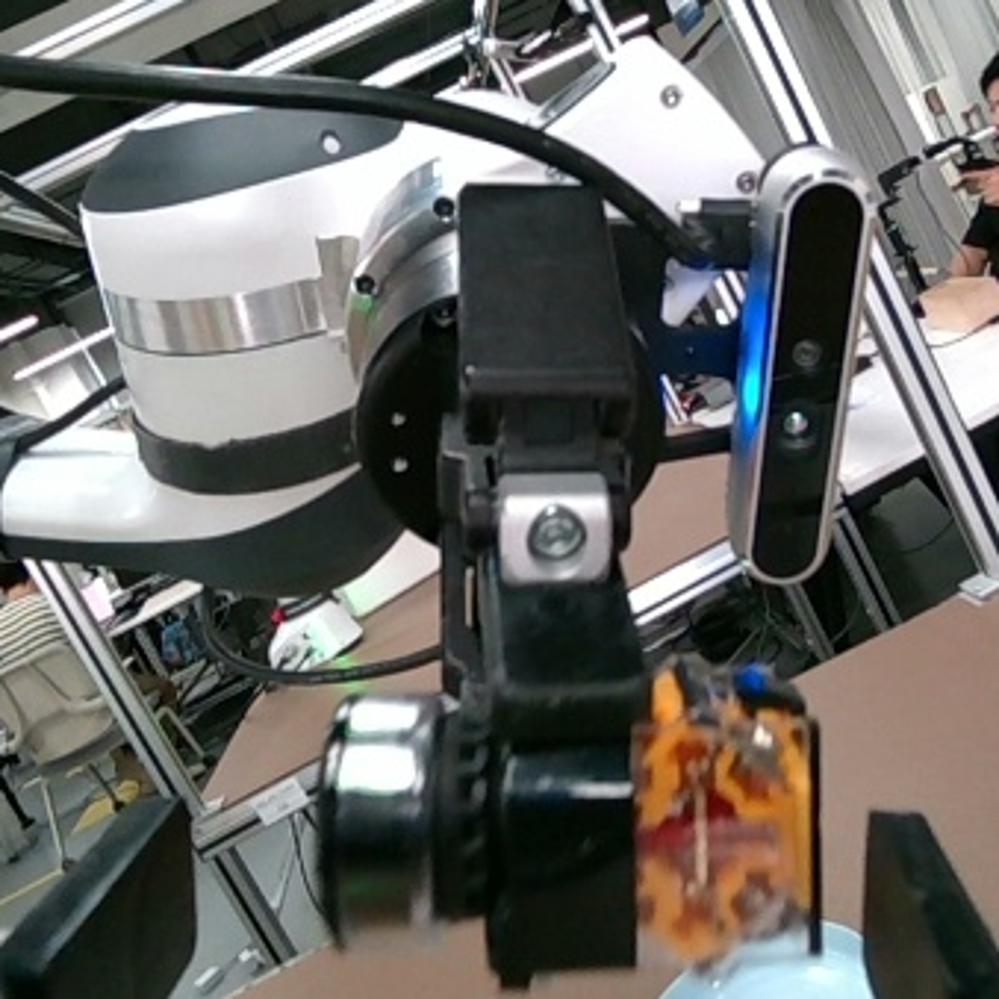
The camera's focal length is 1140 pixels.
What is the remaining forward travel for the fingers to reach the switch (centimetres)? Return JSON. -> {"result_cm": 2.1}
how much left or right till im lined up with the switch
Measure in centimetres. Return JSON. Positive means right. -> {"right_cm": 2.8}
Should the gripper go up or down in the onboard camera view so it's aimed squarely at the switch? Return JSON. -> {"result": "down"}
